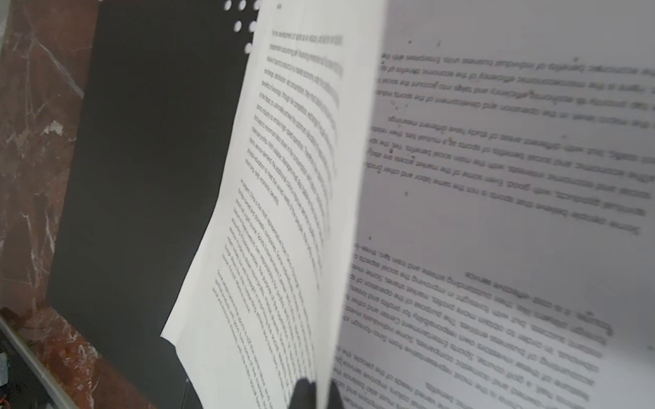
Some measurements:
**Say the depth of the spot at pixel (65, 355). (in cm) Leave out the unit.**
34.3

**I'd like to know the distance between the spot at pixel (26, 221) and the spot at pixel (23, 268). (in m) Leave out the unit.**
0.052

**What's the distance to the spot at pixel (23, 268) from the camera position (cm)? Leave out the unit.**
40.0

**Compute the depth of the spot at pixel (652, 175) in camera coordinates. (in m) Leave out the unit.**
0.140

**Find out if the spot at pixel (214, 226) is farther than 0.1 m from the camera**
Yep.

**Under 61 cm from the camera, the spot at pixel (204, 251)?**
Yep.

